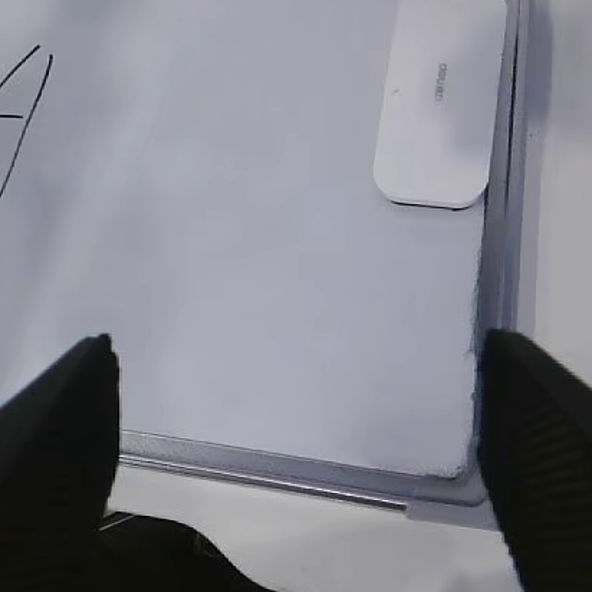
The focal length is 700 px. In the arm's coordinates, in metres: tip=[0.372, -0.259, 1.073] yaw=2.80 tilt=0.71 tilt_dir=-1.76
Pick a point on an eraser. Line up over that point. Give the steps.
Eraser: at (441, 98)
Spot straight below the gripper: (352, 412)
Gap right in the picture ≈ 0.055 m
Gap up in the picture ≈ 0.164 m
Picture right, in the arm's axes = (cos(yaw), sin(yaw)) = (cos(2.80), sin(2.80)) = (-0.942, 0.335)
Picture up, in the arm's axes = (-sin(yaw), cos(yaw)) = (-0.335, -0.942)
Move = gap right × picture right + gap up × picture up = 0.055 × (-0.942, 0.335) + 0.164 × (-0.335, -0.942) = (-0.107, -0.136) m
Goal = tip + move = (0.372, -0.259) + (-0.107, -0.136) = (0.265, -0.395) m
Length of the move = √((-0.107)² + (-0.136)²) = 0.173 m
Lined up before moving (within 0.02 m)? 0.173 ≥ 0.02, so no
